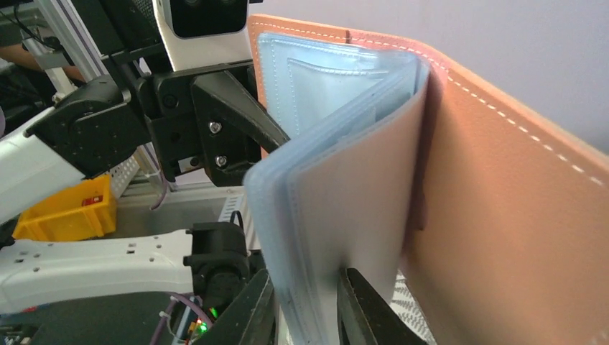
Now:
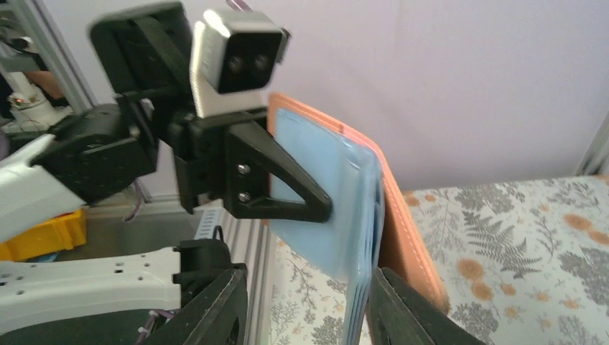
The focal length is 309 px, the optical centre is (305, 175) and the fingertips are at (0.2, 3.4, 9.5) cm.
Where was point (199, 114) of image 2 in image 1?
[173, 69]
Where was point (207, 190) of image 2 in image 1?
[187, 156]
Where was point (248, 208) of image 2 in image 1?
[225, 174]
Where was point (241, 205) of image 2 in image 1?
[218, 170]
